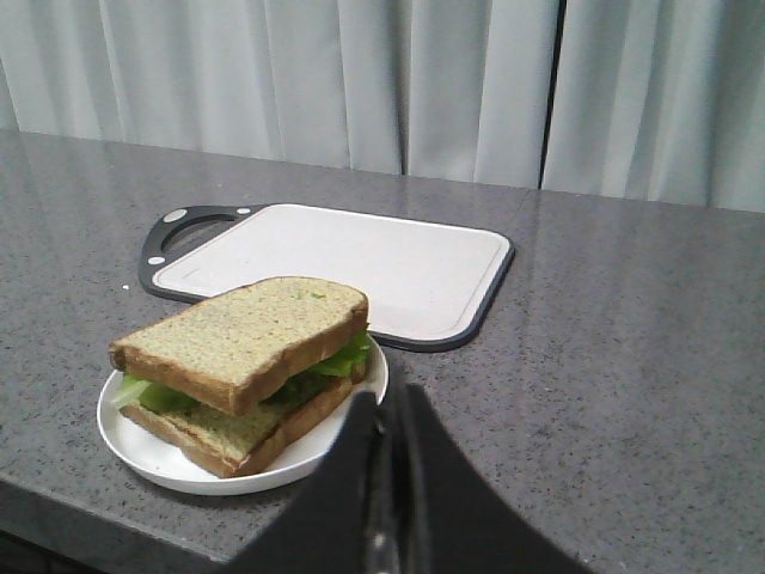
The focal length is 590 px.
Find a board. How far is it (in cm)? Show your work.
Location: (348, 256)
Opposite edges: (144, 246), (492, 296)
Size in pixels = √((492 − 144)² + (296 − 246)²) = 352 px
Physical size ≈ 35.7 cm
Depth = focal length × physical size ÷ size in pixels = 590 × 35.7 ÷ 352 = 59.8 cm
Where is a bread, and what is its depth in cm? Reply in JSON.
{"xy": [245, 336], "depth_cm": 34.9}
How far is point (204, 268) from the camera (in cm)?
57.3
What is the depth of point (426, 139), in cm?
83.1
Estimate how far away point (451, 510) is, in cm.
7.3
